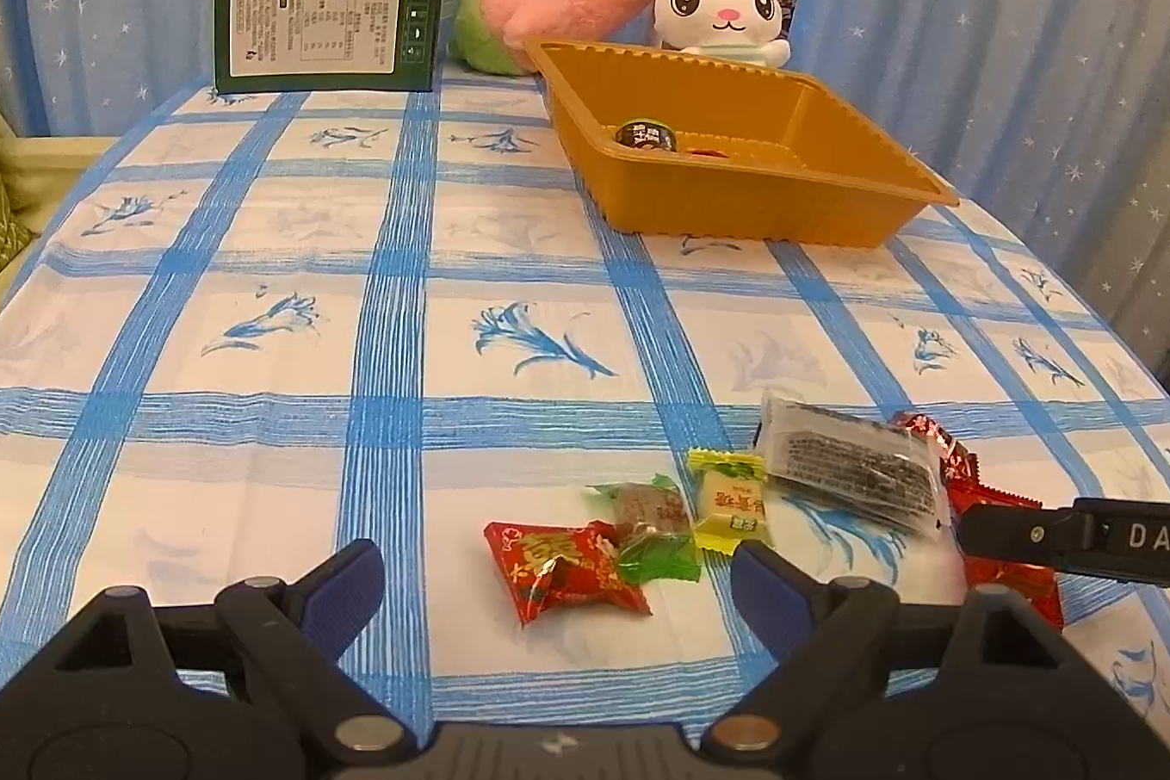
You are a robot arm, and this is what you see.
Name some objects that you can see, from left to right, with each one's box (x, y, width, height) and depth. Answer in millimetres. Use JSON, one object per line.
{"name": "red candy packet", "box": [484, 521, 167, 105], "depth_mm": 180}
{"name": "orange plastic basket", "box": [527, 40, 431, 207], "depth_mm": 501}
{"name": "clear plastic snack packet", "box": [591, 474, 110, 111], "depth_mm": 195}
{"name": "yellow candy packet", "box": [687, 449, 84, 106], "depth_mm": 211}
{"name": "clear plastic snack packet", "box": [755, 392, 192, 142], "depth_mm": 223}
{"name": "red candy packet", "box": [892, 412, 173, 220], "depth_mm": 239}

